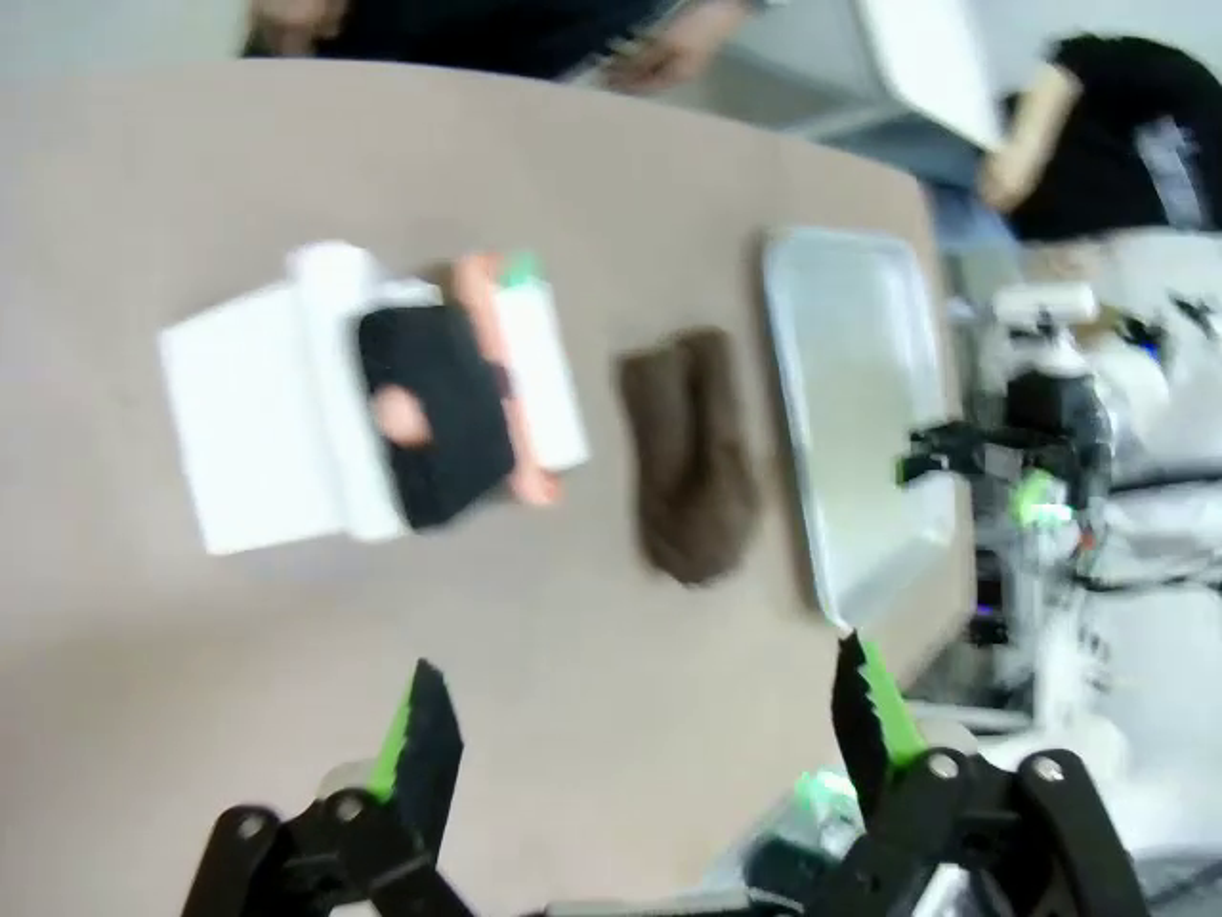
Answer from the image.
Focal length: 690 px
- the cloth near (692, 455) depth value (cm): 46.0
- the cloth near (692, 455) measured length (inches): 6.8
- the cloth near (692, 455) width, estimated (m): 0.080
